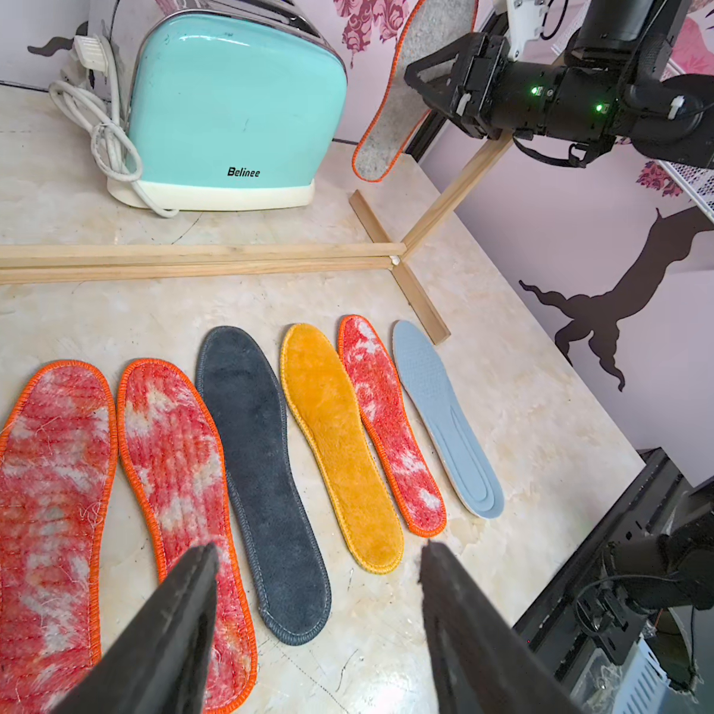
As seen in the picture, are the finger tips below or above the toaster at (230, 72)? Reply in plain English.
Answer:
The finger tips appear below the toaster at (230, 72) in the picture.
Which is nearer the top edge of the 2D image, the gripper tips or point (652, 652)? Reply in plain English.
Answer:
The gripper tips are nearer the top of the 2D image than point (652, 652).
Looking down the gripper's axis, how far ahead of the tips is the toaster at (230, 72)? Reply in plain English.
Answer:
The fingertips would come level with the toaster at (230, 72) after a forward move of 0.376 meters.
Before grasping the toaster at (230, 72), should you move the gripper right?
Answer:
no
